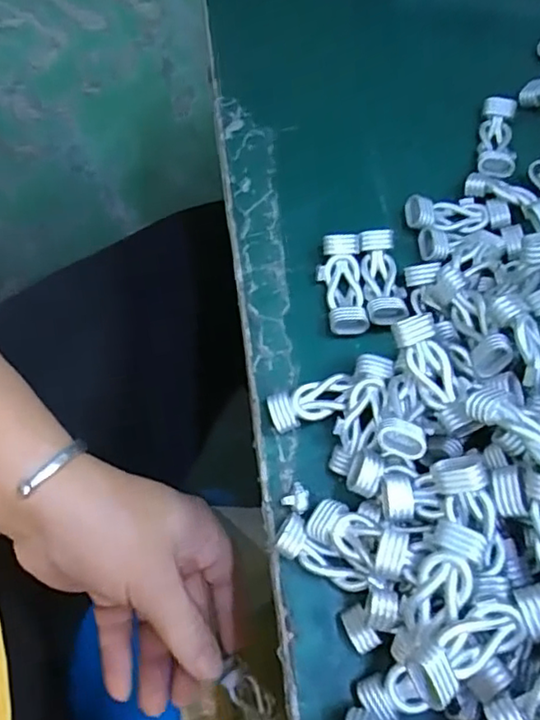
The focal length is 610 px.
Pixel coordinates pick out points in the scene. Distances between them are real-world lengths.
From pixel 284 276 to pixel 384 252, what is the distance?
0.044 meters

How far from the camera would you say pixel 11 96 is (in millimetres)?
1363

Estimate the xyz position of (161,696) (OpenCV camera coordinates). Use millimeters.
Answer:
(-50, 155, 282)

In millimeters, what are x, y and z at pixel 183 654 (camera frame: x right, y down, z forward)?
(-38, 127, 264)

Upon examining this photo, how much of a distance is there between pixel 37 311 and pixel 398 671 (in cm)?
36.7

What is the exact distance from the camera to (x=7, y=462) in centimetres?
24.9

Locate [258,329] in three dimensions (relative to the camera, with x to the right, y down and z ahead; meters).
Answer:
(-0.005, -0.013, 0.255)

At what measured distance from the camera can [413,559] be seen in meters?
0.195

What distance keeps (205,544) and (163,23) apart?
1390mm

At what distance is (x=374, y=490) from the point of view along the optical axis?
0.211 m

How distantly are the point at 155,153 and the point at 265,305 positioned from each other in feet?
3.473

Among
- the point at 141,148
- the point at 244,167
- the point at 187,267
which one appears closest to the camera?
the point at 244,167

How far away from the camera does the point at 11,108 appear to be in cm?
134.2

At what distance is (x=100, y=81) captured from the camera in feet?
4.492

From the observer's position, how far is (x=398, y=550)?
7.66 inches

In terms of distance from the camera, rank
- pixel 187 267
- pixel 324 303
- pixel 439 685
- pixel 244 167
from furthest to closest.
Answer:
pixel 187 267, pixel 244 167, pixel 324 303, pixel 439 685

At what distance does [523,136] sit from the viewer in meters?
0.295

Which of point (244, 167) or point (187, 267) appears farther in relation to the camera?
point (187, 267)

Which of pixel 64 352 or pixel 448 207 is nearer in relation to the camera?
pixel 448 207

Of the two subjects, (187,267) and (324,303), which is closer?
(324,303)

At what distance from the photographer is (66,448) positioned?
0.868ft

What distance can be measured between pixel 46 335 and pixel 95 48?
46.44 inches

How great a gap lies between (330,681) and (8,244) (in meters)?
1.200
